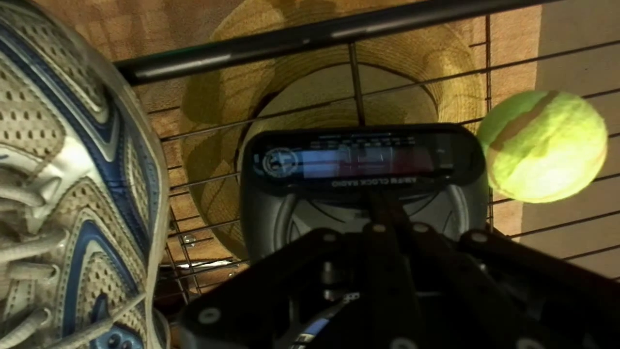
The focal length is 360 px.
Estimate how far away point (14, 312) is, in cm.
14.4
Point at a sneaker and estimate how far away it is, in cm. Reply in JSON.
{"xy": [85, 176], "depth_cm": 15.7}
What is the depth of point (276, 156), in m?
0.190
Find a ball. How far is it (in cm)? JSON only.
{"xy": [543, 130], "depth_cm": 18.4}
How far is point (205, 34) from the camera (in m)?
0.472
